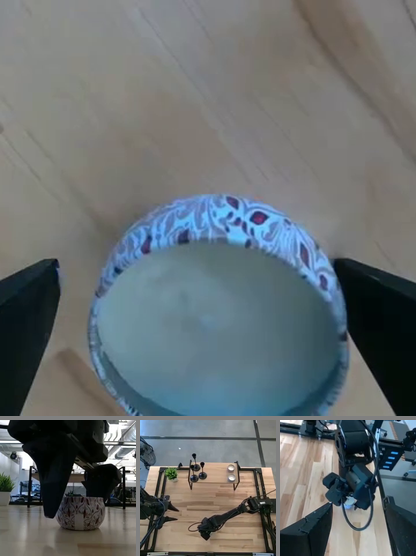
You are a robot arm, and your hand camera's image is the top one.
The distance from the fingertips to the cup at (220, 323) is 1.6cm.
